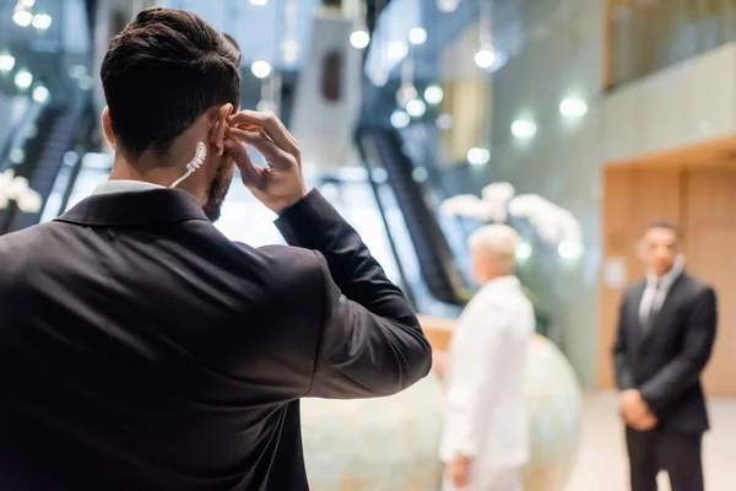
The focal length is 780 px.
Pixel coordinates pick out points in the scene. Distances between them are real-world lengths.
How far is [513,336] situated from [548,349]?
3.45 feet

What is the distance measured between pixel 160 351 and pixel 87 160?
9115mm

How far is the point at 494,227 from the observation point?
339 cm

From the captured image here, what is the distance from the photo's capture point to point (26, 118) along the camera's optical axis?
11.7m

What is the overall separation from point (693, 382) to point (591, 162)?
6.27 m

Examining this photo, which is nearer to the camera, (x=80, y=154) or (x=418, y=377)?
(x=418, y=377)

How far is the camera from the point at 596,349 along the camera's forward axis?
30.2ft

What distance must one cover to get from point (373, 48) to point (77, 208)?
15508 mm

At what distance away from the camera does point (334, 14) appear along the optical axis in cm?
1501

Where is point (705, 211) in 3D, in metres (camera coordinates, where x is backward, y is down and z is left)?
(-9.43, -0.41, -4.07)

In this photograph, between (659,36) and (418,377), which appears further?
(659,36)

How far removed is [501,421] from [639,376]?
0.99 metres

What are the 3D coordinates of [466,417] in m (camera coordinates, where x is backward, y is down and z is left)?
(-3.09, 0.68, -0.39)

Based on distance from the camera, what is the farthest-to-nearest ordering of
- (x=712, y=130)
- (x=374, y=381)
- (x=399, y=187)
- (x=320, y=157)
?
(x=320, y=157)
(x=399, y=187)
(x=712, y=130)
(x=374, y=381)

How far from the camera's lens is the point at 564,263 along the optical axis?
1008 cm

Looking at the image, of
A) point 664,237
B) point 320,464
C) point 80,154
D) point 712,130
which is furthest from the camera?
point 80,154

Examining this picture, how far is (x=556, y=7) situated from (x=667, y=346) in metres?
7.94

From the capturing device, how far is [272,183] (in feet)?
3.43

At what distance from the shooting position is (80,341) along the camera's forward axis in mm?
865

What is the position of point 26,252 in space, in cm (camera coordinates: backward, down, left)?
(-89, 1, 39)

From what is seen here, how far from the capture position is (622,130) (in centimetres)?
891

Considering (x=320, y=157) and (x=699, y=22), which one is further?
(x=320, y=157)

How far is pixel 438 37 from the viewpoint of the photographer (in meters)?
15.5
